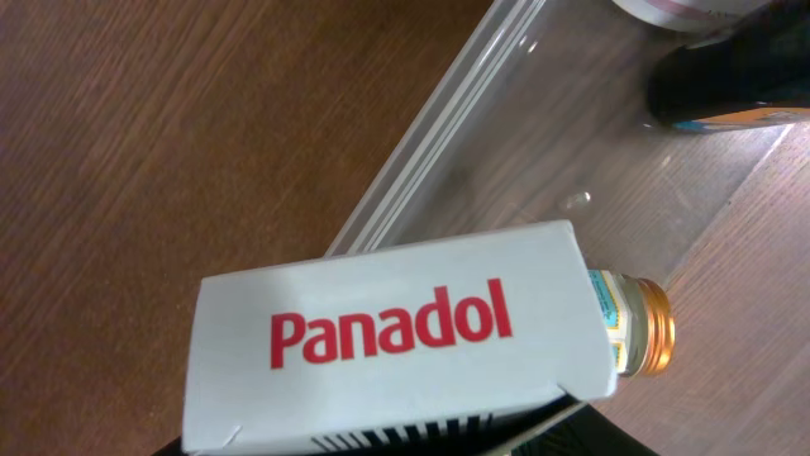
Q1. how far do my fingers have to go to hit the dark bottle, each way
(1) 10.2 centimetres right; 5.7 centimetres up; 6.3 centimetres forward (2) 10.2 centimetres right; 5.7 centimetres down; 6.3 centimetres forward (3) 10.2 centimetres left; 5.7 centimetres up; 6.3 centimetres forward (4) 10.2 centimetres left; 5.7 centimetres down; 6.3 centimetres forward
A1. (1) 10.2 centimetres right; 5.7 centimetres up; 6.3 centimetres forward

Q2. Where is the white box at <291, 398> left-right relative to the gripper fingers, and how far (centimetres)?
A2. 1.6 centimetres left.

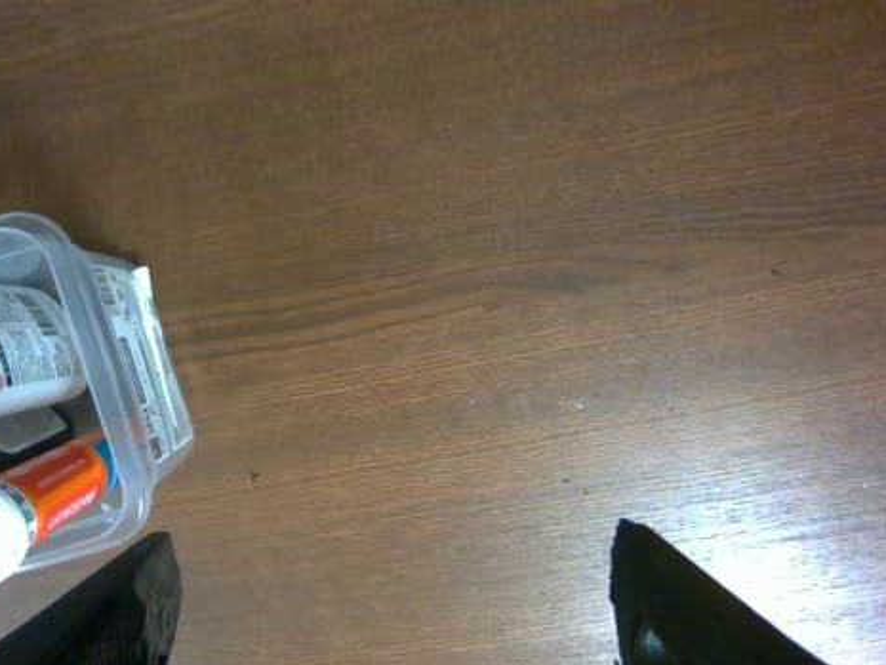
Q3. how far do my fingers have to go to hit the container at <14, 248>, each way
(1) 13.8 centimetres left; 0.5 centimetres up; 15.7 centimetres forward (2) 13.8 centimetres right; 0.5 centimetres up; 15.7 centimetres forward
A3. (1) 13.8 centimetres left; 0.5 centimetres up; 15.7 centimetres forward

